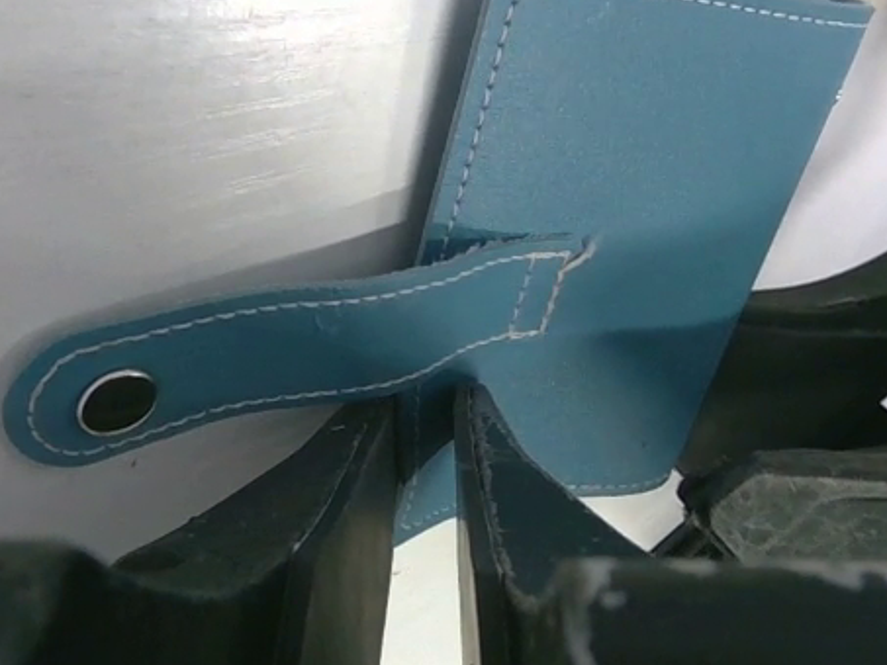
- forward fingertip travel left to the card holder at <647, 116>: 1.9cm
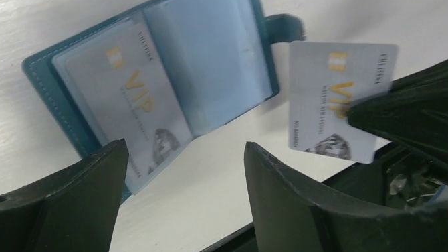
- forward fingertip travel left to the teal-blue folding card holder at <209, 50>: 7.5cm
